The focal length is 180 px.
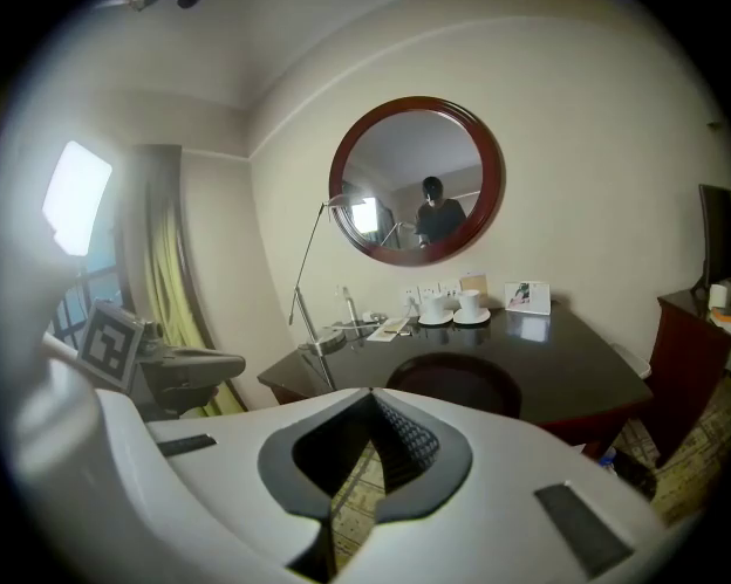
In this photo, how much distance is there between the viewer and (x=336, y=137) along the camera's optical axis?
0.788 meters

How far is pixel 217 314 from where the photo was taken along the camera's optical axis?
93.6 cm

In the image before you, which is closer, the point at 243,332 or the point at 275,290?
the point at 243,332

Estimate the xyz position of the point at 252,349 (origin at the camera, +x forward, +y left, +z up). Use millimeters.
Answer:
(1094, 804, -400)

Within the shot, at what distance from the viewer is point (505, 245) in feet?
1.875

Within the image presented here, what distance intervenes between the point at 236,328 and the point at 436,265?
1265 mm

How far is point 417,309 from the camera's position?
32.09 inches

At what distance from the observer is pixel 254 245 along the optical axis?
121.3 cm

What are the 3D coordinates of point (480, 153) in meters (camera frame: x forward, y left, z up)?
(0.519, -0.445, 0.544)

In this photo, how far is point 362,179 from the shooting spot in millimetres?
789

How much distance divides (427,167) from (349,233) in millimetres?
470

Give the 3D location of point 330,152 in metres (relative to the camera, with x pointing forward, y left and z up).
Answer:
(0.826, 0.189, 0.766)

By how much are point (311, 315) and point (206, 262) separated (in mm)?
789

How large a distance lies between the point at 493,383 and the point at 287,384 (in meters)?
0.588

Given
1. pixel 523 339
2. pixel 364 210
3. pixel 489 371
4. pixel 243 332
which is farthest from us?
pixel 243 332

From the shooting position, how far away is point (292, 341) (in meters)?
1.376

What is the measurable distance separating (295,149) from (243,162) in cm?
63.4

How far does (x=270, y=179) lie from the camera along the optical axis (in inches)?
42.83

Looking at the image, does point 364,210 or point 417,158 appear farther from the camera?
point 364,210

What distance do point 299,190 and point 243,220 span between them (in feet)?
1.778

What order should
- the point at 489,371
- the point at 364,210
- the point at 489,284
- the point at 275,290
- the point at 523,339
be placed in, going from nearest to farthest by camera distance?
1. the point at 489,371
2. the point at 523,339
3. the point at 489,284
4. the point at 364,210
5. the point at 275,290

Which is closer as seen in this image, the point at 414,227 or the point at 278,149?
the point at 414,227

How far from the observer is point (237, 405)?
33.72 inches
